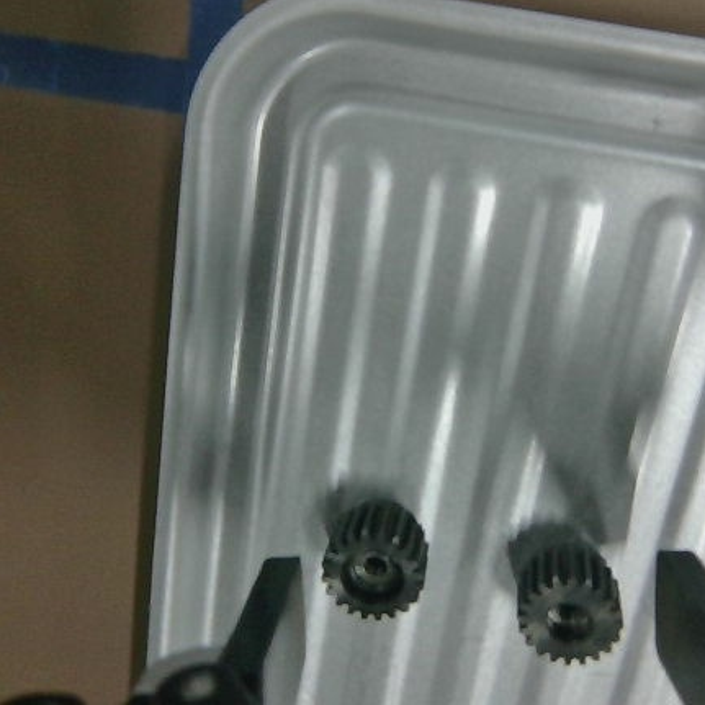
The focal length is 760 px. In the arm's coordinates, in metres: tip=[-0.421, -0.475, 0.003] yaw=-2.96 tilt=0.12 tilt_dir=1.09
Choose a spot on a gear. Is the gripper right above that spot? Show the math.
Gear: pixel (375, 561)
Spot straight below the gripper: (476, 571)
Offset right in the picture ≈ -0.021 m
Offset up in the picture ≈ 0.007 m
Picture right, in the arm's axes = (cos(yaw), sin(yaw)) = (cos(-2.96), sin(-2.96)) = (-0.984, -0.181)
Picture up, in the arm's axes = (-sin(yaw), cos(yaw)) = (0.181, -0.984)
Move = offset right * picture right + offset up * picture up = -0.021 * (-0.984, -0.181) + 0.007 * (0.181, -0.984) = (0.022, -0.003) m
New position = tip + move = (-0.421, -0.475) + (0.022, -0.003) = (-0.399, -0.478) m
Distance to move = sqrt(0.022^2 + (-0.003)^2) = 0.022 m
Lined up (within 0.02 m)? 0.022 >= 0.02, so no
